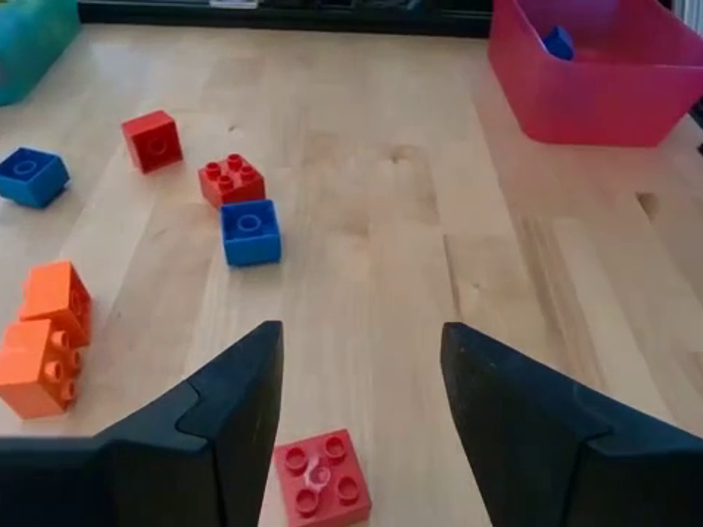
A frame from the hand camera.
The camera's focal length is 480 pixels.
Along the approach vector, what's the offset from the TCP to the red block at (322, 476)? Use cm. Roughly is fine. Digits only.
5
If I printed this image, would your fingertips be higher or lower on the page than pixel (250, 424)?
higher
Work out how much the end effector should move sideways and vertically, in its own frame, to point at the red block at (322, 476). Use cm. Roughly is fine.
left: 1 and down: 8
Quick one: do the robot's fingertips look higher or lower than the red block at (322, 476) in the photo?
higher
